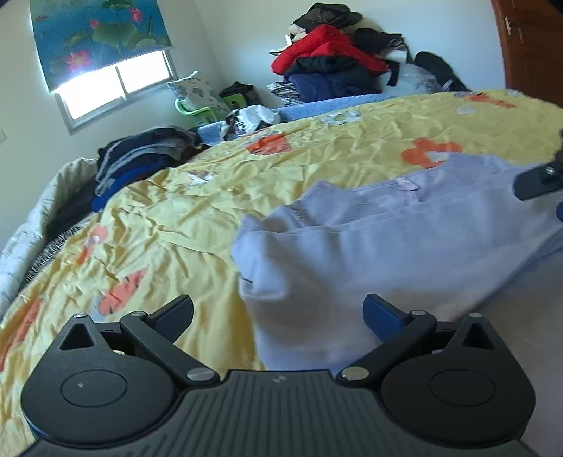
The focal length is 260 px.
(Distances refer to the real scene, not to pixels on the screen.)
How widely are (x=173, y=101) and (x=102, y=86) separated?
689 mm

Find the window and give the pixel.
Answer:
(112, 84)

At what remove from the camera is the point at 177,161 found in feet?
1.943

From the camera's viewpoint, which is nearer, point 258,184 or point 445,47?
point 258,184

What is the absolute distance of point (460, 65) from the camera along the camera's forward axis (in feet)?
4.217

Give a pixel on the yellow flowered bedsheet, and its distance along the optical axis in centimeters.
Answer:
(175, 218), 35.2 centimeters

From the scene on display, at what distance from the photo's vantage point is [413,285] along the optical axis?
16.1 centimetres

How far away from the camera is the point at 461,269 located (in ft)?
0.505

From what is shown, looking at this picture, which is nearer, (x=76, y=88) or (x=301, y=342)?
(x=301, y=342)

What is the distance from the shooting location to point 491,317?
0.381 ft

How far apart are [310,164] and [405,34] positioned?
192.5 cm

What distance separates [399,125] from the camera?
417 millimetres

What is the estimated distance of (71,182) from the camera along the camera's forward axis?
2.513 feet

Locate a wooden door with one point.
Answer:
(531, 42)

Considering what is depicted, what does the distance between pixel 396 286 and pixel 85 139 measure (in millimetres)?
2105

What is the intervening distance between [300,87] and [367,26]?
783 millimetres

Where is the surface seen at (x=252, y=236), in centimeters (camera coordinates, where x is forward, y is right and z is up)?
(22.0, -2.3, -0.2)

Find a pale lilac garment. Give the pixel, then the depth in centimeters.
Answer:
[369, 246], 20.4 centimeters

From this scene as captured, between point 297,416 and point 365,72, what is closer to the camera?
point 297,416

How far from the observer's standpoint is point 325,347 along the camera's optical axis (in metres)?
0.141

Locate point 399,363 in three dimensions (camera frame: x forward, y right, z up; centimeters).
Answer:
(6.4, 3.5, -3.8)
